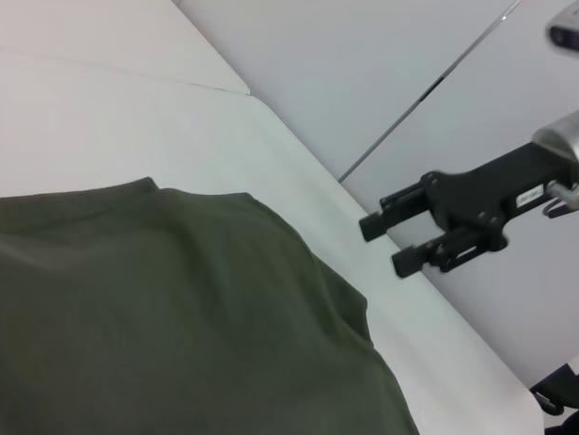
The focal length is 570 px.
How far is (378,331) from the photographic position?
55.1cm

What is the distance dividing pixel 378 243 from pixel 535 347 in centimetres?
24.9

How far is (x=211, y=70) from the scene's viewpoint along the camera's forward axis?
783 mm

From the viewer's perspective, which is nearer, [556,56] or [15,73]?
[15,73]

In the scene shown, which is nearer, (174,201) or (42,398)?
(42,398)

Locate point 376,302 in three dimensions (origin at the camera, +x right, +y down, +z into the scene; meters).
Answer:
(0.091, 0.089, 0.601)

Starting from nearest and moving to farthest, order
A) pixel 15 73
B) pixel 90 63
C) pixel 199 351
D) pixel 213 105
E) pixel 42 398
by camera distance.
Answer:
pixel 42 398, pixel 199 351, pixel 15 73, pixel 90 63, pixel 213 105

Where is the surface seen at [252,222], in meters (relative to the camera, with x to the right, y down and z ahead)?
(-0.032, 0.005, 0.496)

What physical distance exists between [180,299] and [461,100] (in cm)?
52.7

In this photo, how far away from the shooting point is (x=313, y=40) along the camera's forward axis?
2.683 ft

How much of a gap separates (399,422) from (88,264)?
25.5cm

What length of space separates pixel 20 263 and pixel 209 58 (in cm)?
57.5

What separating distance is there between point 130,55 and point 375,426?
44.6 cm

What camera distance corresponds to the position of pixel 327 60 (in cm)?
81.4

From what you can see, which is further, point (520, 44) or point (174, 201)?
point (520, 44)

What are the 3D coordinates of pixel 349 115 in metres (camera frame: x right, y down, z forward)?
(0.084, -0.145, 0.813)

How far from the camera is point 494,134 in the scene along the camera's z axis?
2.439ft

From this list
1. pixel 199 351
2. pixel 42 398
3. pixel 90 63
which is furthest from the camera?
pixel 90 63

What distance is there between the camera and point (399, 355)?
54.7 centimetres

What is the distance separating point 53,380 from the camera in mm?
260

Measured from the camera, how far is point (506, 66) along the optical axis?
72.8cm

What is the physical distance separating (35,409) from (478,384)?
1.689ft

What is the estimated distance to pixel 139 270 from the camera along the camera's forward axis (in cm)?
35.8
